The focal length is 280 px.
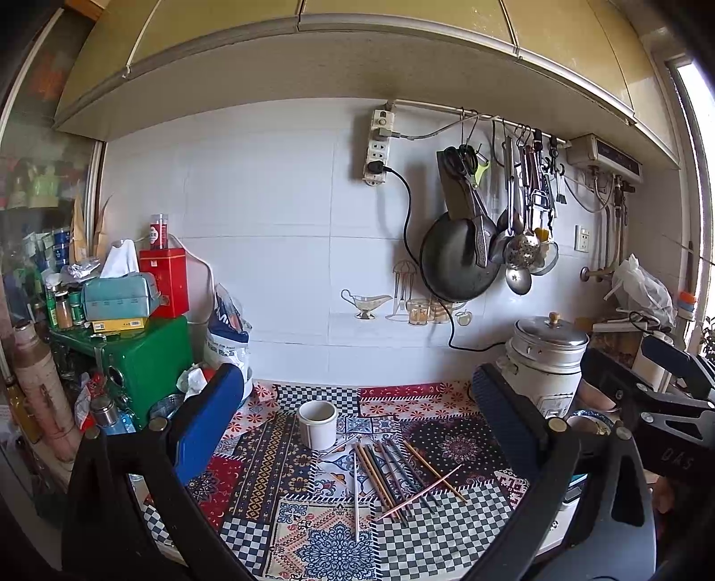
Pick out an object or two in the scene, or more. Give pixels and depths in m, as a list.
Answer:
- white cup [318,424]: 0.534 m
- patterned cloth [268,461]: 0.500 m
- lid [551,332]: 0.571 m
- green box [143,362]: 0.476 m

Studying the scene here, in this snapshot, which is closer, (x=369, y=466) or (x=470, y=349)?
(x=369, y=466)

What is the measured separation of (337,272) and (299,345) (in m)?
0.23

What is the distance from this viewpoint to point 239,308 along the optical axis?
698 millimetres

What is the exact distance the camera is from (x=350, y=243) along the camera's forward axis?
70.3 centimetres

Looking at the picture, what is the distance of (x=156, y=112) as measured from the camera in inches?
20.38

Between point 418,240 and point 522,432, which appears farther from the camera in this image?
point 418,240

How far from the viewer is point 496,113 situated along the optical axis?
57.4cm

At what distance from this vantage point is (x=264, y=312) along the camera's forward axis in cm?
73.4

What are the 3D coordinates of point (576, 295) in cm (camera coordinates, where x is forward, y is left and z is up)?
(75.2, -77.5, -2.6)

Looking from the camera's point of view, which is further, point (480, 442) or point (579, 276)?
point (579, 276)

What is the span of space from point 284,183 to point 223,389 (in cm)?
66.5

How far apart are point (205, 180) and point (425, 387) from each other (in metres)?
0.89

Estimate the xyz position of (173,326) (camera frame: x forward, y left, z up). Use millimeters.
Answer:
(611, 493, -104)

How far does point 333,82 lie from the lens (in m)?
0.53

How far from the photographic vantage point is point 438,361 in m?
0.78

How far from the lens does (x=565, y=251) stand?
719 mm

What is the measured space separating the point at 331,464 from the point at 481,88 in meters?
0.92
